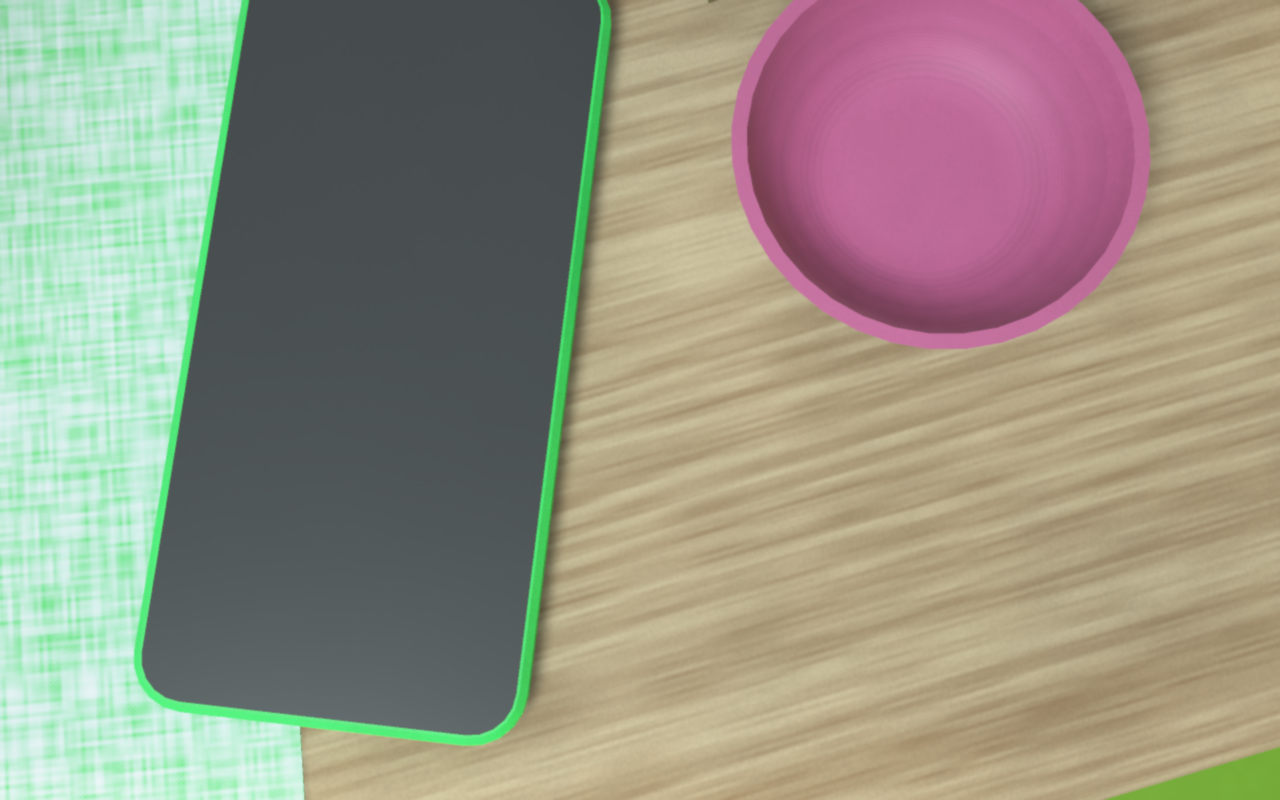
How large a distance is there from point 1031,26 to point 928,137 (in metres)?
0.029

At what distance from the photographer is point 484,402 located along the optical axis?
310mm

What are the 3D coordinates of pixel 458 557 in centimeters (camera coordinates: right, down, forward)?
(-3.5, 3.0, 30.5)

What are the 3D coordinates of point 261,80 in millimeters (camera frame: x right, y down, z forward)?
(-77, -65, 320)

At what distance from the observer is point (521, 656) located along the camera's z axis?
0.302m

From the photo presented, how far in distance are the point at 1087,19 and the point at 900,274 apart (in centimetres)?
6.1

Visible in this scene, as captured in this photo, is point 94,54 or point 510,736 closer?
point 510,736

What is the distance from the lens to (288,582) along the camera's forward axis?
304 millimetres

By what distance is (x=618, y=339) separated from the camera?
1.053ft

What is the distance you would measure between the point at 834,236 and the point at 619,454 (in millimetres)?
62

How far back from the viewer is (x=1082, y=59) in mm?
312

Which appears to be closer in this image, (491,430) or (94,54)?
(491,430)

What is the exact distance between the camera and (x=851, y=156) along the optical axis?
12.72 inches

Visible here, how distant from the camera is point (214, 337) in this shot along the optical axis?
0.312 metres

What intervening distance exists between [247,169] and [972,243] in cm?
14.7

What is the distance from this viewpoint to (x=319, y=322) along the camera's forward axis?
1.024 feet

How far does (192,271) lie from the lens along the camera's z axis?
1.057 feet

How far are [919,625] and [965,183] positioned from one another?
9.0 cm

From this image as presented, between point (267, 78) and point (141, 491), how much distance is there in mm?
87

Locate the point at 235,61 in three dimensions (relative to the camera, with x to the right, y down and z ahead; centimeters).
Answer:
(-8.3, -6.9, 32.2)
